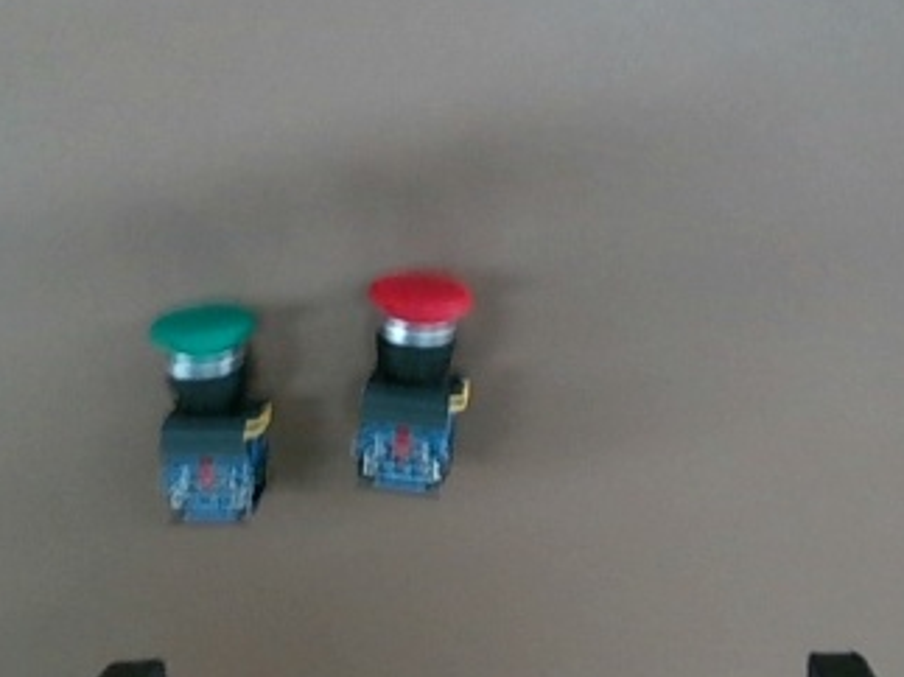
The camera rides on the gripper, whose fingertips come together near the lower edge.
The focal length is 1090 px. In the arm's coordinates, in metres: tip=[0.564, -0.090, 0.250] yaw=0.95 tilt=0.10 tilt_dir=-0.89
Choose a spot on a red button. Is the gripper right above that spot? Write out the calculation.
Red button: at (415, 379)
Where the gripper would land: (542, 295)
Gap right in the image: about -0.047 m
Gap up in the image: about -0.026 m
Image right, in the arm's axes = (cos(yaw), sin(yaw)) = (cos(0.95), sin(0.95)) = (0.582, 0.813)
Image up, in the arm's axes = (-sin(yaw), cos(yaw)) = (-0.813, 0.582)
Move = gap right * image right + gap up * image up = -0.047 * (0.582, 0.813) + (-0.026) * (-0.813, 0.582) = (-0.006, -0.053) m
Goal = tip + move = (0.564, -0.090) + (-0.006, -0.053) = (0.558, -0.143) m
Length of the move = sqrt((-0.006)^2 + (-0.053)^2) = 0.053 m
Lined up (within 0.02 m)? 0.053 >= 0.02, so no
